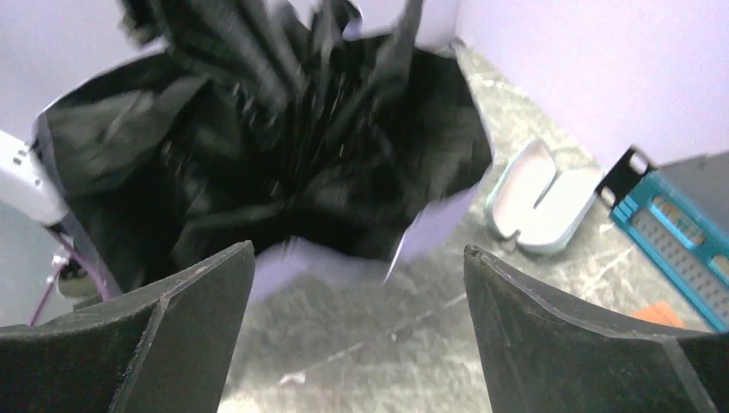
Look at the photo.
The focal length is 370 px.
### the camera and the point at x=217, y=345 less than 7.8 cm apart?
No

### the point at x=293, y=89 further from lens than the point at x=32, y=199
No

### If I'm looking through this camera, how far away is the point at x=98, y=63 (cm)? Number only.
62.4

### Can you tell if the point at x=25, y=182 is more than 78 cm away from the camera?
No

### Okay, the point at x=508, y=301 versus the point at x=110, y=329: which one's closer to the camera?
point at x=110, y=329

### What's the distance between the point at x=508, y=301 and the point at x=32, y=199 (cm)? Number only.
51.5

